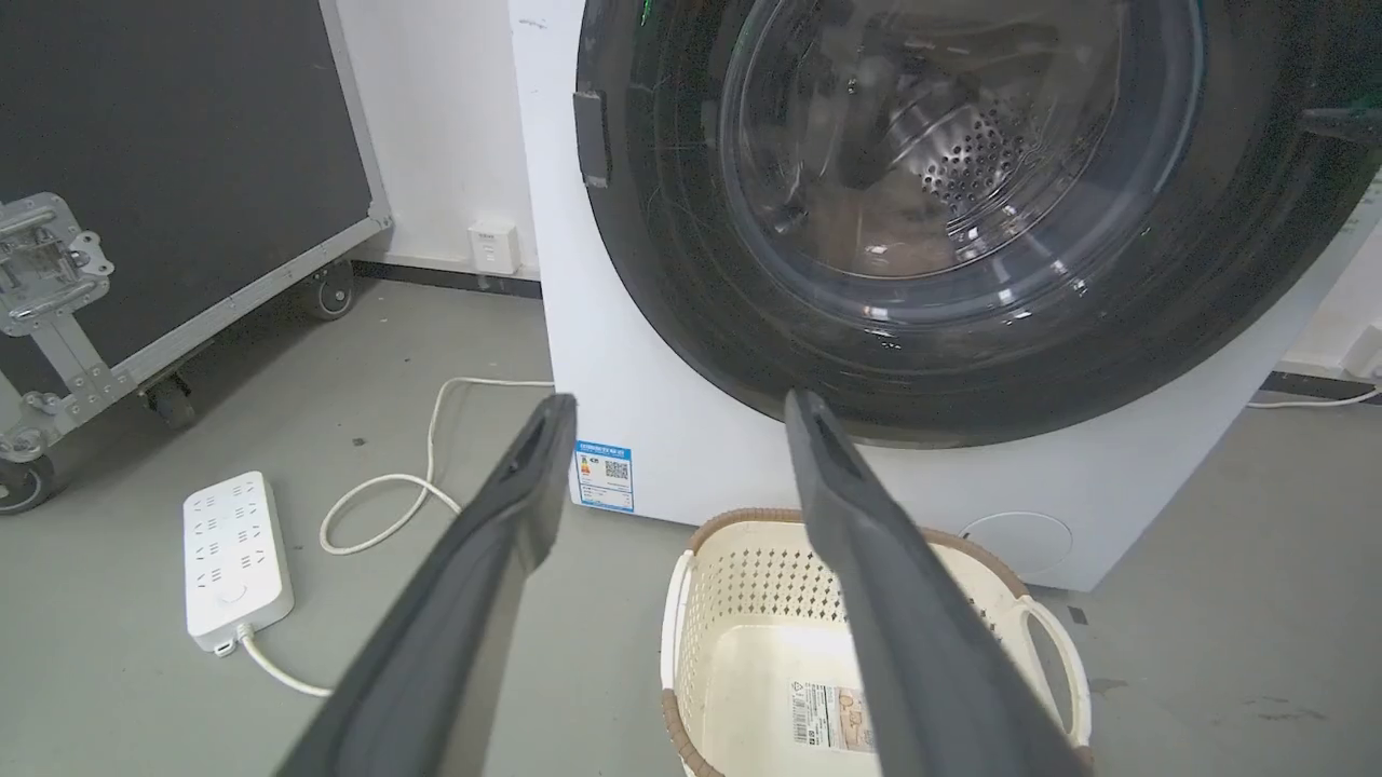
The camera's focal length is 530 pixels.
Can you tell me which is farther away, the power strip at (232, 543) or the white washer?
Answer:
the power strip
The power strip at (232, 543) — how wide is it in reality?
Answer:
11.1cm
